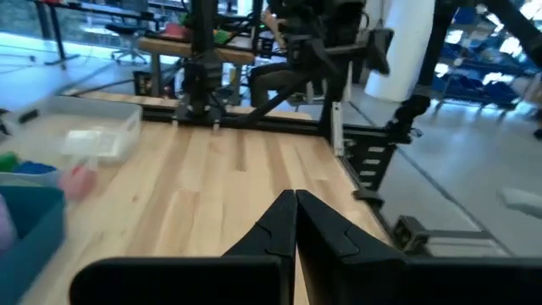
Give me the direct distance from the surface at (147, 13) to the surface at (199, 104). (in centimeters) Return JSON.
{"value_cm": 405}

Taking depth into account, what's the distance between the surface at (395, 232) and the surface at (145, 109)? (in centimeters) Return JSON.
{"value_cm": 69}

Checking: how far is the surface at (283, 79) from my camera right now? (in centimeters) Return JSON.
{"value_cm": 237}

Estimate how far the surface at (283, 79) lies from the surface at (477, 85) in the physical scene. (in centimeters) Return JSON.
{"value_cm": 358}

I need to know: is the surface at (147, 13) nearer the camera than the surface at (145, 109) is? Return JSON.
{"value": false}

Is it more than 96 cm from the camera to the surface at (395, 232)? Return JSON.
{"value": false}

